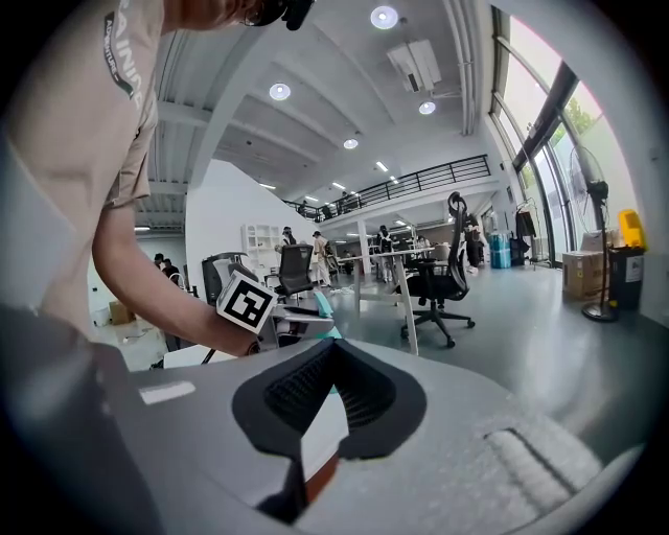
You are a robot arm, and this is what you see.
Need the farther of the surface at (220, 233) and the surface at (284, 122) from the camera. the surface at (284, 122)
Judge whether the surface at (362, 208) lies more than 10 m away from the camera. no
Determine whether the surface at (264, 183) is located at a distance greater than 10 m from the camera. no
